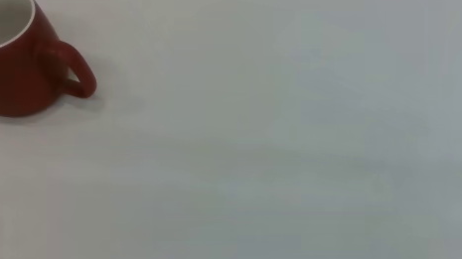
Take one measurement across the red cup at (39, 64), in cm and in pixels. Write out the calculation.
Real span ≈ 9.3 cm
Edge pixels: (39, 7), (39, 111)
Span in the image = 111 - 7 = 104 px
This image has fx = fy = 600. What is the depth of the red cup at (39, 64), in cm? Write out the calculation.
Depth = focal length · real span / span in the image = 600 · 9.3 / 104 = 53.7 cm
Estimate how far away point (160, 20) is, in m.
0.614
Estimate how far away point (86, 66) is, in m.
0.529
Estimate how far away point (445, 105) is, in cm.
56.7
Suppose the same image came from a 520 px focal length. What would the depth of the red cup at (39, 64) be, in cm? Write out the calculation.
Depth = focal length · real span / span in the image = 520 · 9.3 / 104 = 46.5 cm
